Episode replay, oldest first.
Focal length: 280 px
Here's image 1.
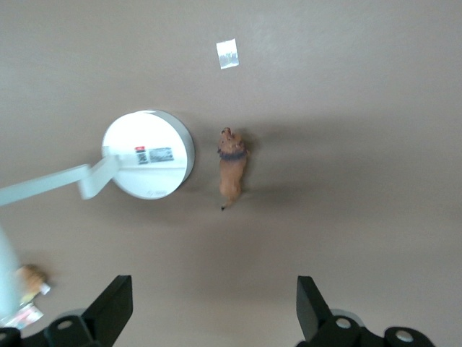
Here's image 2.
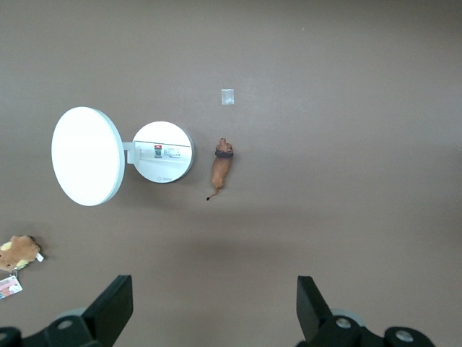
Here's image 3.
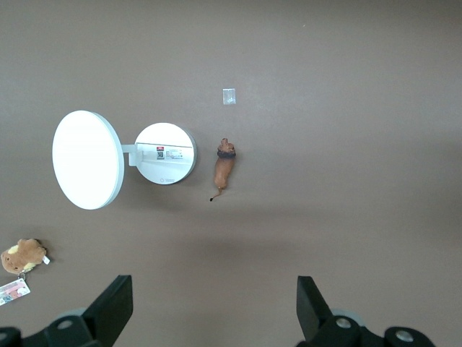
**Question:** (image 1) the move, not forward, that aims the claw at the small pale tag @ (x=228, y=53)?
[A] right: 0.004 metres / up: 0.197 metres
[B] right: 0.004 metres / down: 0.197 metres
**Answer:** A

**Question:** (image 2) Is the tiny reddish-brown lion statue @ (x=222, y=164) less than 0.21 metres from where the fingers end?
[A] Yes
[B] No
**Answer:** B

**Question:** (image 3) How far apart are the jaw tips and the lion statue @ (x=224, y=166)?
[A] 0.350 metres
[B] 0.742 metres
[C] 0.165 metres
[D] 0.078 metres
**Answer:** A

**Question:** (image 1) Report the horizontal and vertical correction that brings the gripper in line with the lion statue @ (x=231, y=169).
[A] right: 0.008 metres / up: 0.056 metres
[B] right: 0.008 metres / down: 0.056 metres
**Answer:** A

